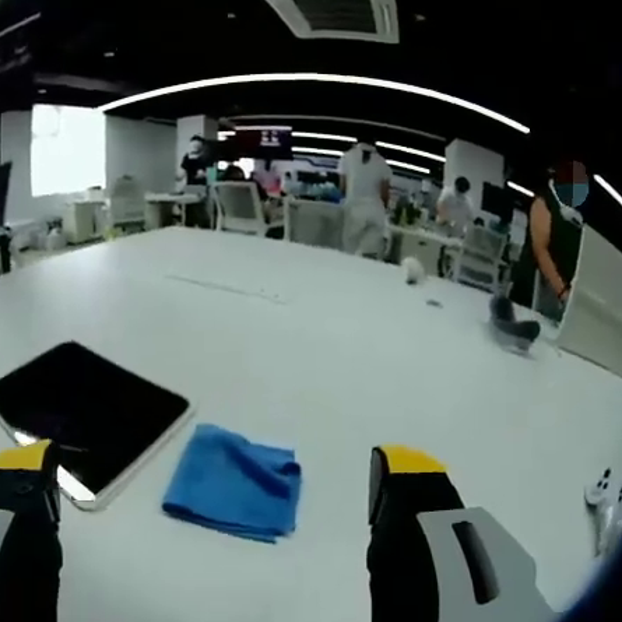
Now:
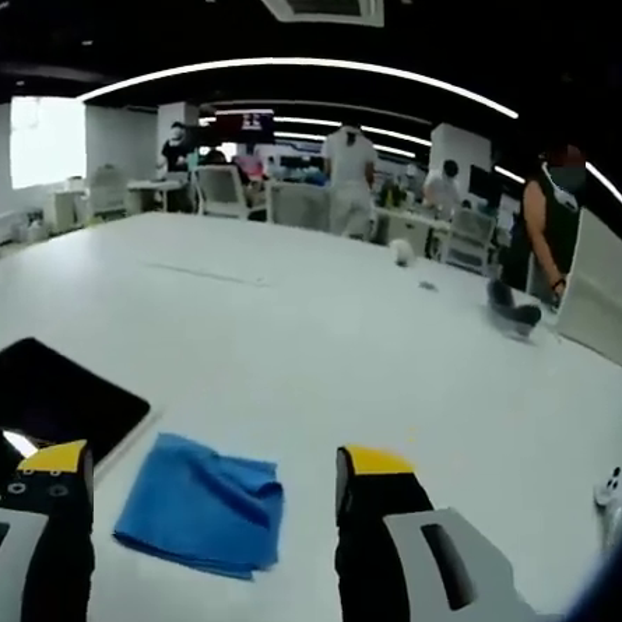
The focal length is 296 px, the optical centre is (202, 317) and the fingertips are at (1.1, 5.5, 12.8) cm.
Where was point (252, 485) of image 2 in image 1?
[277, 464]
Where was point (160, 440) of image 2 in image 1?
[198, 430]
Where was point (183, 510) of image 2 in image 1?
[220, 486]
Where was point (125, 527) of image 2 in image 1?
[172, 499]
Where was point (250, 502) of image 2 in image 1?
[276, 478]
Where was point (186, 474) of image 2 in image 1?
[222, 457]
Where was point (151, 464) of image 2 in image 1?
[192, 449]
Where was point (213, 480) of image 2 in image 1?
[246, 461]
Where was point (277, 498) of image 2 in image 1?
[296, 478]
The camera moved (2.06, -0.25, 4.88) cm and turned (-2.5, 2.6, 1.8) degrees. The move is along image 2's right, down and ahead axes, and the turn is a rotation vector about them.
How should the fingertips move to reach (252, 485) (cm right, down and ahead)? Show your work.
In image 1: (277, 464)
Lens distortion: noticeable, but triangulation still works here
With the camera's turn undone = (277, 464) rotated by (2.5, -2.6, -1.8) degrees = (266, 445)
Parallax in y = 445 − 485 = -40 px
Pixels from centre = 445 − 317 = 128 px
Depth = (focal length × move down − pixels from centre × move ahead) ÷ parallax = (296 × (-0.25) − 128 × 4.88) ÷ (-40) = (-74 − 624.64) ÷ (-40) = -698.64 ÷ (-40) = 17.5 cm
Right of the camera ≈ 3.4 cm
Down from the camera ≈ 11.3 cm
Offset = (right, down, depth) − fingertips = (3.4, 11.3, 17.5) − (1.1, 5.5, 12.8) = (2.3, 5.8, 4.7) cm
Would closing now pinch that exact spot? no
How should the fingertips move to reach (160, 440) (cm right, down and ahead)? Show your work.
In image 1: (198, 430)
Lens distortion: too large to triangulate
Estimated depth ≈ 21.1 cm
Right of the camera ≈ -3.2 cm
Down from the camera ≈ 9.4 cm
Offset = (right, down, depth) − fingertips = (-3.2, 9.4, 21.1) − (1.1, 5.5, 12.8) = (-4.3, 3.9, 8.3) cm
Would closing now pinch that exact spot? no
